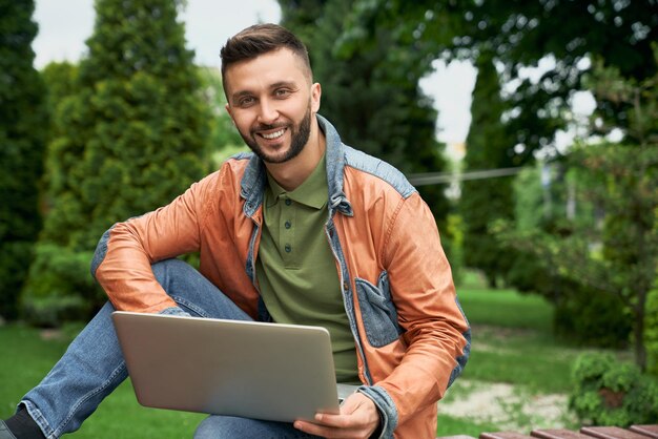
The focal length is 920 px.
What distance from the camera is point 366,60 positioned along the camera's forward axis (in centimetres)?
1394

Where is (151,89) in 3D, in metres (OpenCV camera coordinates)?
(-1.69, -1.24, 8.73)

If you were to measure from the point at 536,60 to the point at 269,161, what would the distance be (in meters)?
6.49

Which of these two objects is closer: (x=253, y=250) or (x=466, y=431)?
(x=253, y=250)

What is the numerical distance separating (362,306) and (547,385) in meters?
5.53

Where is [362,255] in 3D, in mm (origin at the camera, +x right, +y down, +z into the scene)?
(88, 97, 2449)

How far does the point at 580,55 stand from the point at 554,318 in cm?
492

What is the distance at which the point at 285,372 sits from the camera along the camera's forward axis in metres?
2.10

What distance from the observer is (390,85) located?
45.3 ft

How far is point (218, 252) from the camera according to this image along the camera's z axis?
2.72 metres

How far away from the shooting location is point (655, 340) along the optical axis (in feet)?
22.9

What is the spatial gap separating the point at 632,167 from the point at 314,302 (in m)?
5.33

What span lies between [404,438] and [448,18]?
8.06 metres

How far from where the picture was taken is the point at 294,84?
248 cm

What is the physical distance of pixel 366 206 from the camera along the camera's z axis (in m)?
2.44

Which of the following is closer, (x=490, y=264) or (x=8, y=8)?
(x=8, y=8)

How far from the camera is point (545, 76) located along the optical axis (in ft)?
32.6

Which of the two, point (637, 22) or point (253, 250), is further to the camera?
point (637, 22)

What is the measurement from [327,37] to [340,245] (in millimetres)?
11508

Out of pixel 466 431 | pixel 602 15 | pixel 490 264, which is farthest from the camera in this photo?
pixel 490 264

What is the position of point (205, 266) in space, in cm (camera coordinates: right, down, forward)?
(-38, 14, 279)

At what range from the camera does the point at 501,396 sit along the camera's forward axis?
7.06 m

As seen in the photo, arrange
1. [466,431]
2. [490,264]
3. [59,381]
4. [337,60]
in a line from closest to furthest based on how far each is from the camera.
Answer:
[59,381] → [466,431] → [337,60] → [490,264]
